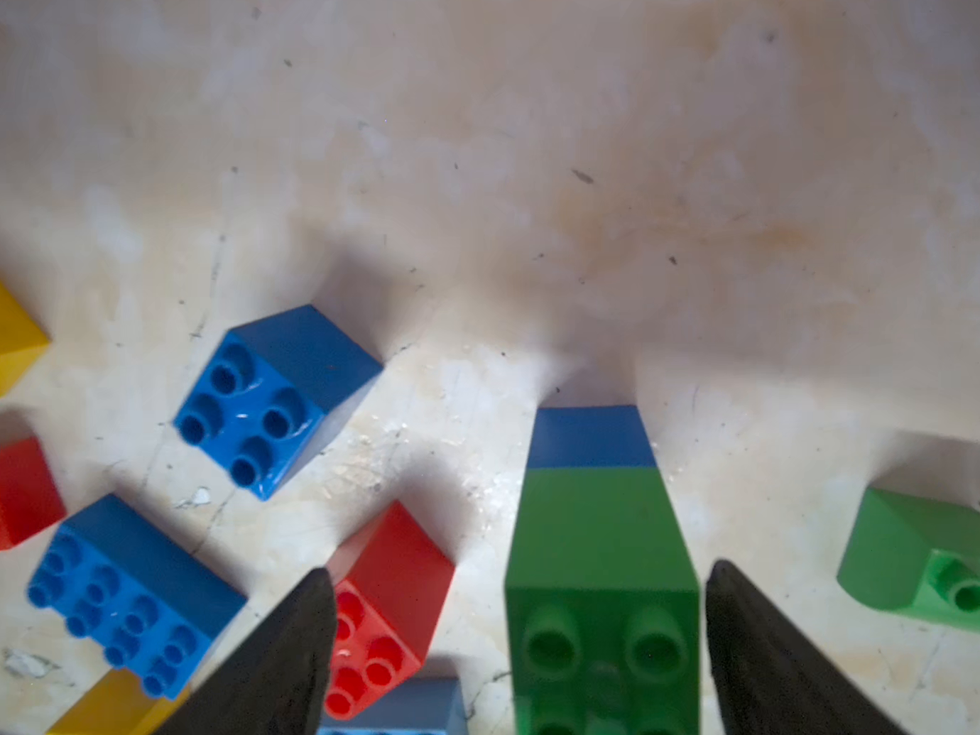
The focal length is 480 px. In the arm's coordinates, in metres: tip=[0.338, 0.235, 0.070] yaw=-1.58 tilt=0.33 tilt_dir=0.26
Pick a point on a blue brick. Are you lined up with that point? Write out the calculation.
Blue brick: at (588, 439)
Spot straight below the gripper: (514, 601)
Offset right in the image ≈ 0.016 m
Offset up in the image ≈ 0.019 m
Image right, in the arm's axes = (cos(yaw), sin(yaw)) = (cos(-1.58), sin(-1.58)) = (-0.009, -1.000)
Image up, in the arm's axes = (-sin(yaw), cos(yaw)) = (1.000, -0.009)
Move = offset right × image right + offset up × image up = 0.016 × (-0.009, -1.000) + 0.019 × (1.000, -0.009) = (0.019, -0.016) m
Goal = tip + move = (0.338, 0.235) + (0.019, -0.016) = (0.357, 0.219) m
Distance to move = √(0.019² + (-0.016)²) = 0.025 m
Lined up (within 0.02 m)? 0.025 ≥ 0.02, so no
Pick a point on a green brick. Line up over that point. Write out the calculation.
Green brick: at (599, 551)
Spot straight below the gripper: (514, 601)
Offset right in the image ≈ 0.016 m
Offset up in the image ≈ 0.017 m
Image right, in the arm's axes = (cos(yaw), sin(yaw)) = (cos(-1.58), sin(-1.58)) = (-0.009, -1.000)
Image up, in the arm's axes = (-sin(yaw), cos(yaw)) = (1.000, -0.009)
Move = offset right × image right + offset up × image up = 0.016 × (-0.009, -1.000) + 0.017 × (1.000, -0.009) = (0.017, -0.016) m
Goal = tip + move = (0.338, 0.235) + (0.017, -0.016) = (0.355, 0.219) m
Distance to move = √(0.017² + (-0.016)²) = 0.023 m
Already lined up (within 0.02 m)? 0.023 ≥ 0.02, so no
